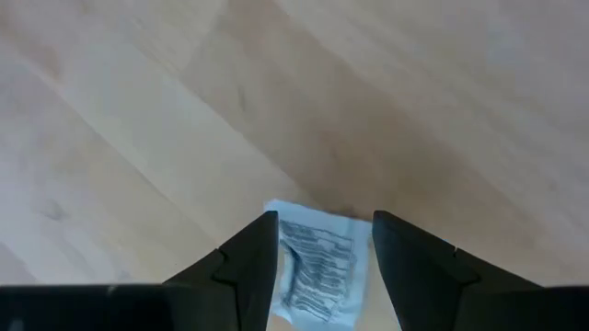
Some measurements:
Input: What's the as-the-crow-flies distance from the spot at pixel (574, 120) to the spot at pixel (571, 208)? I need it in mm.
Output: About 29 mm.
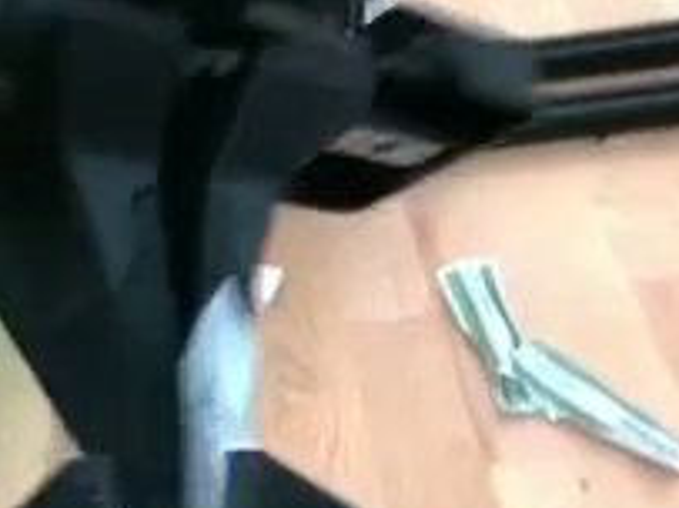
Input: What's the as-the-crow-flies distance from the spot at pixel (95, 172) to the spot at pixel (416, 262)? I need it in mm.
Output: About 440 mm.
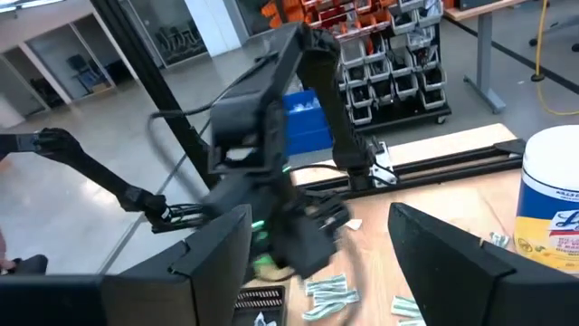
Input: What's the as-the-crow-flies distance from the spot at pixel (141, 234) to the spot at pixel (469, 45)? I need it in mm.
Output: About 3589 mm.
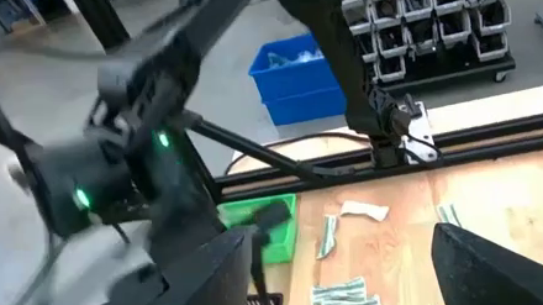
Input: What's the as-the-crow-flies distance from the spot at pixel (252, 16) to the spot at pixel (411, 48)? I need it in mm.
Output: About 2667 mm.
